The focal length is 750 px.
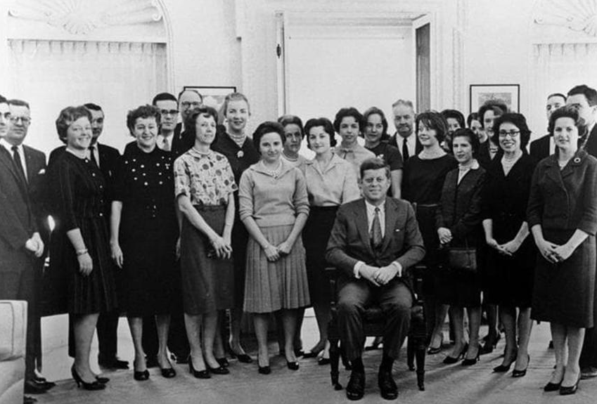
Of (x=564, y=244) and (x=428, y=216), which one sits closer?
(x=564, y=244)

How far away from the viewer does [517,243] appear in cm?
450

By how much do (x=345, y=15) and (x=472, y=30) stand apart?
0.86 m

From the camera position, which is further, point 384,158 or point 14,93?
point 384,158

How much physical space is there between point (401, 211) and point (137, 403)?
186 cm

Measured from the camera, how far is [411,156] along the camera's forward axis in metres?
5.24

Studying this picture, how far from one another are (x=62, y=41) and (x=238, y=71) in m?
1.24

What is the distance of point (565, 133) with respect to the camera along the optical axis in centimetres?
417

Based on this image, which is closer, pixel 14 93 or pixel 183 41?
pixel 14 93

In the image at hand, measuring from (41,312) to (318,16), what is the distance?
105 inches

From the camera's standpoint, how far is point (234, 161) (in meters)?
4.89

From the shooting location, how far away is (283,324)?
489 cm

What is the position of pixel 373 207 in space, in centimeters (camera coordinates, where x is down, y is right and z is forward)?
(3, 45, 452)

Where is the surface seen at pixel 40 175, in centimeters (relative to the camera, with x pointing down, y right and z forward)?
(-15, -146, 429)

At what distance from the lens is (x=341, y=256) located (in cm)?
438

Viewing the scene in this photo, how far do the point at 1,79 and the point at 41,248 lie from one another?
944mm

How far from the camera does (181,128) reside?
16.4 ft

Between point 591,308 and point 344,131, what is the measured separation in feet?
6.27

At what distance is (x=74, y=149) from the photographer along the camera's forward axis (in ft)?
14.3

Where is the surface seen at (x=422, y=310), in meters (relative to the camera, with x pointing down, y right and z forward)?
(0.63, 0.72, 4.35)

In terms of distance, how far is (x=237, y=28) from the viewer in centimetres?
528
